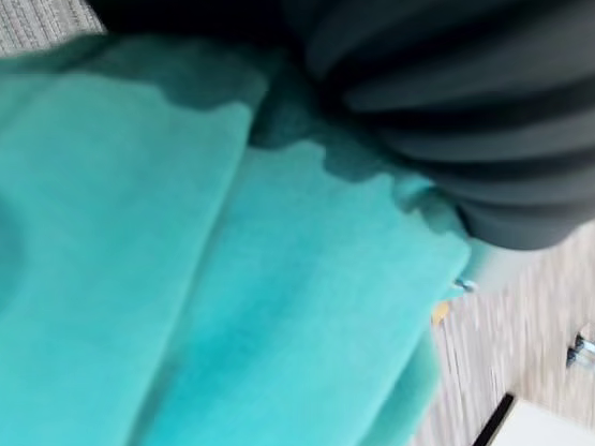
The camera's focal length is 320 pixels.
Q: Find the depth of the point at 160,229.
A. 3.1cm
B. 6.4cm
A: B
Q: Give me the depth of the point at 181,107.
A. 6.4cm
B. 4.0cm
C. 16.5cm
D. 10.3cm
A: A
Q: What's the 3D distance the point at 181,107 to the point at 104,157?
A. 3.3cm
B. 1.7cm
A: B
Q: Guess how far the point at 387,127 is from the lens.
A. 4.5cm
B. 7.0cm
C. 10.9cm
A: B
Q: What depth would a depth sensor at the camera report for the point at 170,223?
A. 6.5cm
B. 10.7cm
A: A
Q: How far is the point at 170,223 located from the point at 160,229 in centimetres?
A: 0.2cm.
